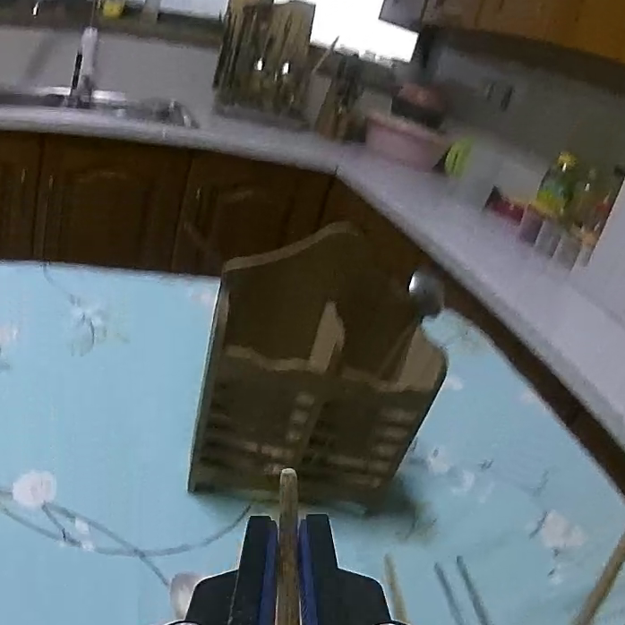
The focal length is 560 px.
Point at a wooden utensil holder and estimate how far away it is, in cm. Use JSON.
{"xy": [318, 404], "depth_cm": 34.1}
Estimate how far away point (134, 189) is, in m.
1.203
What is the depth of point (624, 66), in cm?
77.1
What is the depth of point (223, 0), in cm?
153.2
